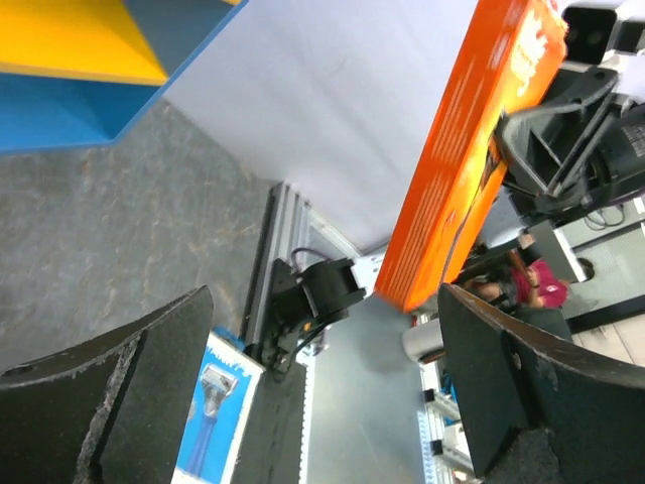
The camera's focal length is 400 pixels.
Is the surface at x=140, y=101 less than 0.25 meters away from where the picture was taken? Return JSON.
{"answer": false}
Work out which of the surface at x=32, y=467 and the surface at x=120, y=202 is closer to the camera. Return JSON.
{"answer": "surface at x=32, y=467"}
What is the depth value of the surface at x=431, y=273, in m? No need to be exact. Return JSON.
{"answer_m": 0.25}
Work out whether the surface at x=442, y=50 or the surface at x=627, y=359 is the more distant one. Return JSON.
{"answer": "surface at x=627, y=359"}
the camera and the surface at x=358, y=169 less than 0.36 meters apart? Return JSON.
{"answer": false}
